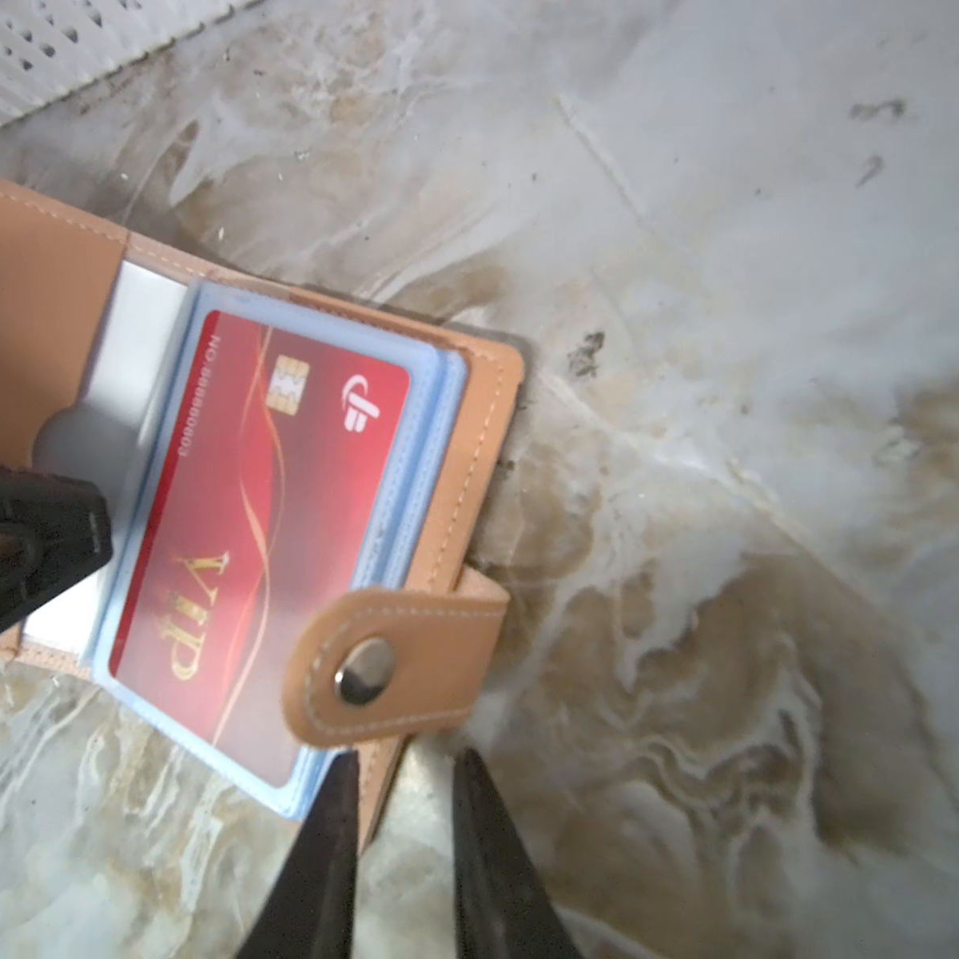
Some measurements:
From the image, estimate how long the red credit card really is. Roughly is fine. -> about 3 inches
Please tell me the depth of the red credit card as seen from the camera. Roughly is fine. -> about 4 inches
